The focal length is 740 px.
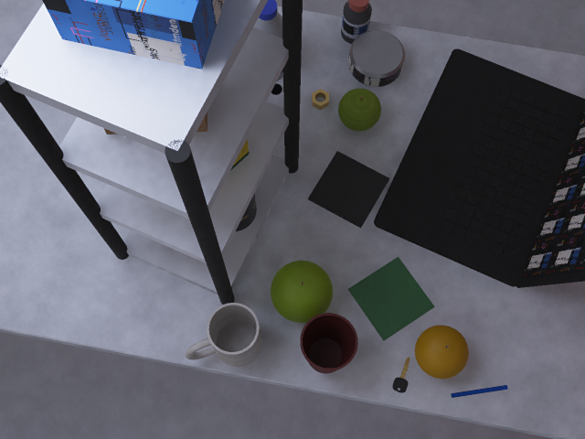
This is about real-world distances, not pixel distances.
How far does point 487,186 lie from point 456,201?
0.176ft

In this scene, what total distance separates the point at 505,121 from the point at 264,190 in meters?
0.381

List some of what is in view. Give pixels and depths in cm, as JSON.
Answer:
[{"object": "tile", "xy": [390, 298], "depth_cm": 103.8}, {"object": "nut", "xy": [320, 94], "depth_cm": 114.1}]

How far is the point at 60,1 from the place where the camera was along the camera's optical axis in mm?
560

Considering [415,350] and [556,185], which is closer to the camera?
[415,350]

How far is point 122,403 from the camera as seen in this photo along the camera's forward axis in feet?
5.873

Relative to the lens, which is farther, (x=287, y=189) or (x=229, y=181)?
(x=287, y=189)

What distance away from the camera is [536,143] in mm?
1109

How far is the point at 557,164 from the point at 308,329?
459mm

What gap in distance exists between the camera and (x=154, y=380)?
1.809 m

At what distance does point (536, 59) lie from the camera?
1.171 m

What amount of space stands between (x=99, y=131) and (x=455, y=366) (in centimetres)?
53.0

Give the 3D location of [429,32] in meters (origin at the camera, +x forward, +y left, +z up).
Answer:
(1.188, -0.219, 0.299)

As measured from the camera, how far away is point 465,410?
0.988 metres

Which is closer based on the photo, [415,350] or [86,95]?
[86,95]

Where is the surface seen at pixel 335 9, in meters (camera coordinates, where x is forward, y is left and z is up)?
(2.174, -0.125, 0.615)

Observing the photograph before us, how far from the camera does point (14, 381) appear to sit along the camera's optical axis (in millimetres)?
1807

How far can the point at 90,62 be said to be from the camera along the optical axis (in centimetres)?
60.8
